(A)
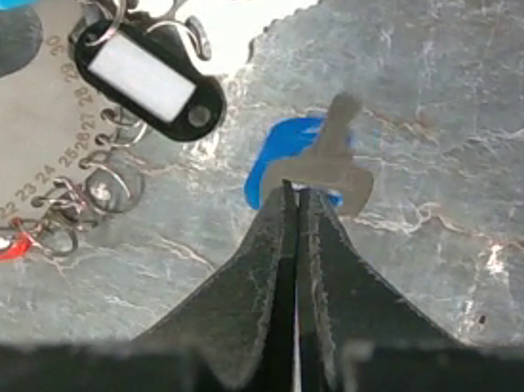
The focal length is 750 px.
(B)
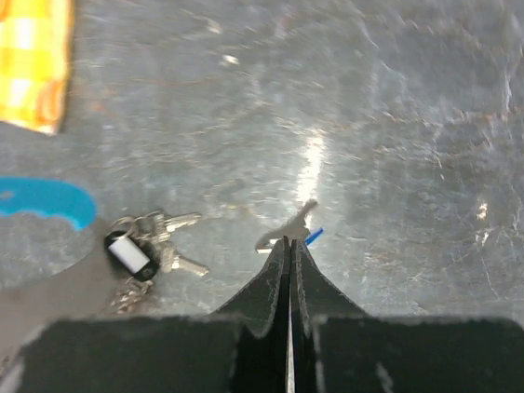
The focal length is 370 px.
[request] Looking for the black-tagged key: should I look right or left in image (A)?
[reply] left
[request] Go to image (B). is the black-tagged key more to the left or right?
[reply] left
